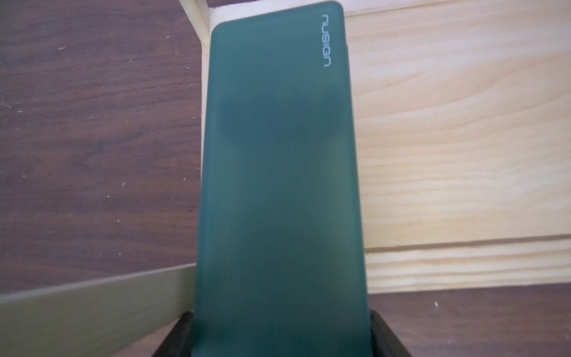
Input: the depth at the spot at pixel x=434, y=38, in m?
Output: 0.150 meters.
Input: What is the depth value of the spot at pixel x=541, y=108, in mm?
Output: 128 millimeters.
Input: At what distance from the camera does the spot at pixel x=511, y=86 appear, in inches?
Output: 5.3 inches.
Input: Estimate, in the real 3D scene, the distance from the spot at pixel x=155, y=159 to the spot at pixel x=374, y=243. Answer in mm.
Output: 164 millimeters.
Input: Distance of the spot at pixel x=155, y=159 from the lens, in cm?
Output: 16.5 centimeters.
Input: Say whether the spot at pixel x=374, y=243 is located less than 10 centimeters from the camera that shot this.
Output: No.
